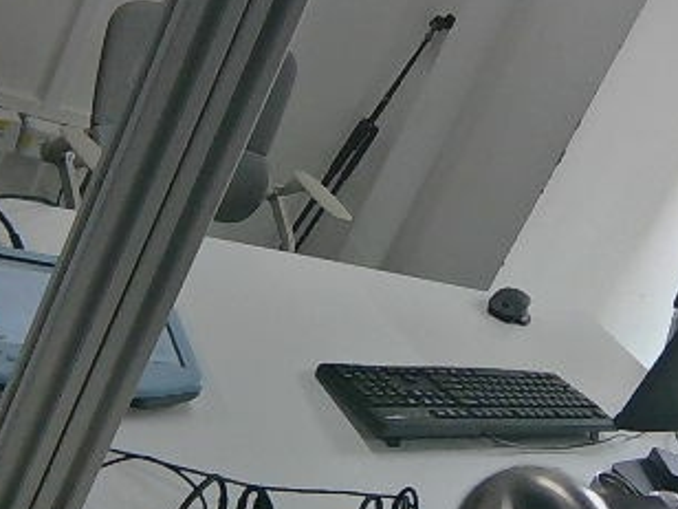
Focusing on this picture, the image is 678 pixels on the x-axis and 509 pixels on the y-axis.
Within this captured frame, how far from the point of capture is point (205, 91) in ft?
1.823

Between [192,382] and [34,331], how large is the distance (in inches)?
19.47

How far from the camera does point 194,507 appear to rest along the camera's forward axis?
95.5cm

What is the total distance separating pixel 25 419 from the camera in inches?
23.85

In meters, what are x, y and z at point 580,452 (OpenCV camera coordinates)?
(0.315, 0.260, 1.334)

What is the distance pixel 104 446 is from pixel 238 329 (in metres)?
0.666

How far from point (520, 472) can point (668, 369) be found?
105.3 centimetres

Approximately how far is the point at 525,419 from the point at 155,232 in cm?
80.6

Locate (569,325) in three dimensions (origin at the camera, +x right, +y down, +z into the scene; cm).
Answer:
(41.7, 12.9, 183.9)

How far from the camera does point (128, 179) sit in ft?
1.852

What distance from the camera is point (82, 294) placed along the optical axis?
58.5 centimetres

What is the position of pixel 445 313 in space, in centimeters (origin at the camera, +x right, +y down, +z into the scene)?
(17.0, 9.5, 163.5)

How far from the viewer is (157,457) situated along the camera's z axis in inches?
39.33

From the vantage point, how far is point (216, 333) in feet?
4.168

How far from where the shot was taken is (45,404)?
0.607 m

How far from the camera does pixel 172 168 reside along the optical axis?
570 mm
